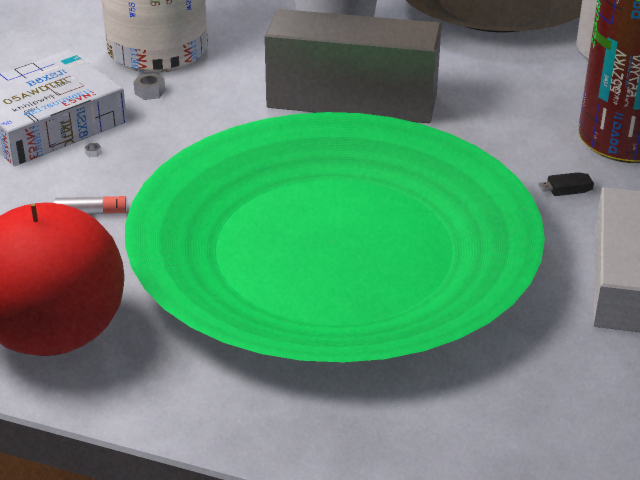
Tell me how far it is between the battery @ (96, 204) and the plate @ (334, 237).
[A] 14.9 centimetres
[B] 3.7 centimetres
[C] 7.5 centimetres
A
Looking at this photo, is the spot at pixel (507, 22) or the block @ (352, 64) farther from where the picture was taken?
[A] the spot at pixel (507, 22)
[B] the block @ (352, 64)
A
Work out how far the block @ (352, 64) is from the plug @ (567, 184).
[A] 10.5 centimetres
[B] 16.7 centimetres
B
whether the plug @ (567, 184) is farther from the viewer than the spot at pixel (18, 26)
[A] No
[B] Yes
A
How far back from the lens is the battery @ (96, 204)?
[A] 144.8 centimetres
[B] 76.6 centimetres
B
